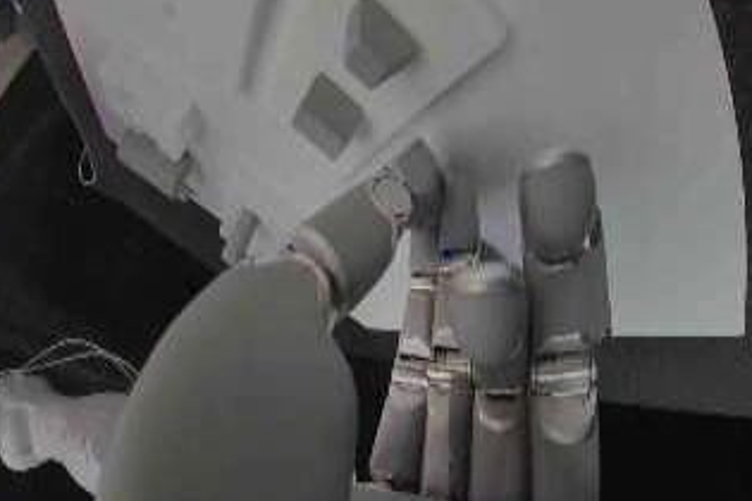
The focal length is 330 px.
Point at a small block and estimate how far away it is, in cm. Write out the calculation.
Position in the image: (328, 115)
Edges: (305, 97), (352, 137)
Size in the image = √((352 − 305)² + (137 − 97)²) = 62 px
Real size ≈ 2.0 cm
Depth = focal length × real size / size in the image = 330 × 2.0 / 62 = 10.6 cm
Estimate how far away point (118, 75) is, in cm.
15.8
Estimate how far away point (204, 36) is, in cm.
11.5
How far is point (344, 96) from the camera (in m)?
0.11
